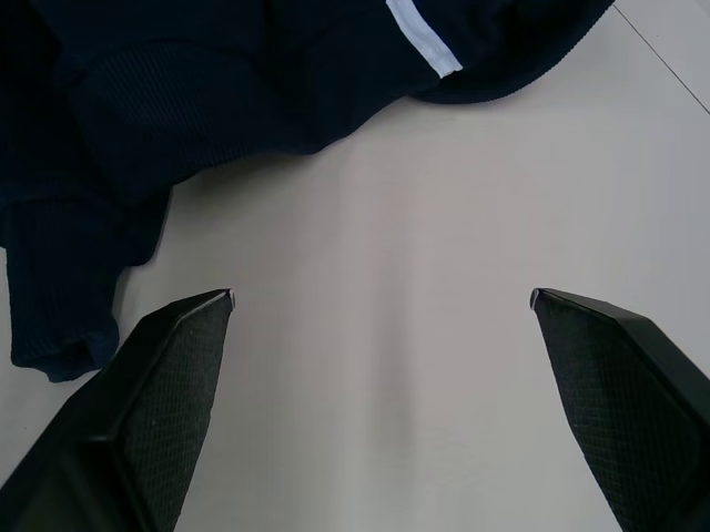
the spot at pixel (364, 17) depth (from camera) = 20.8 centimetres
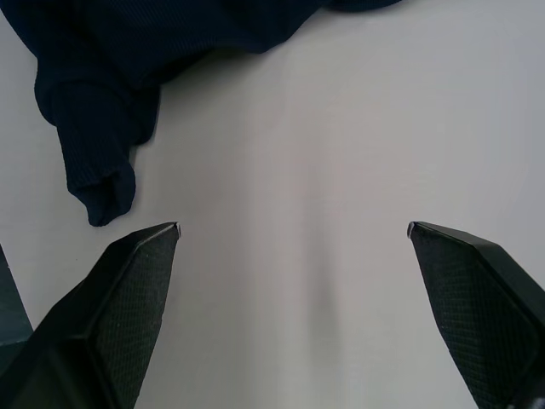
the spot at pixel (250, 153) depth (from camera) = 20.5 centimetres
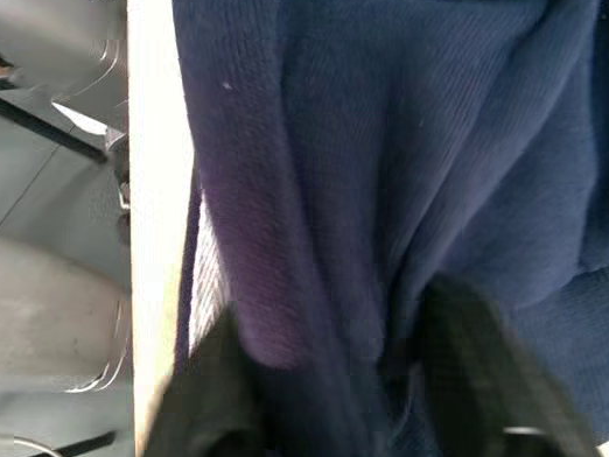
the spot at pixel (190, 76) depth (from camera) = 6.7 centimetres
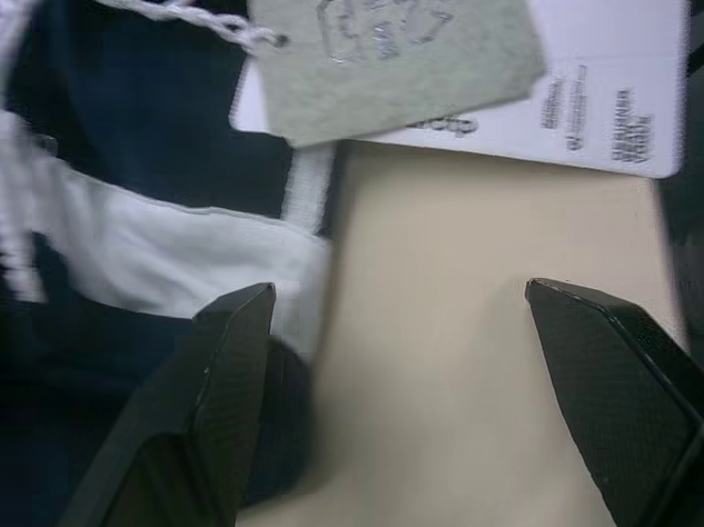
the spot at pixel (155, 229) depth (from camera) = 11.8 centimetres
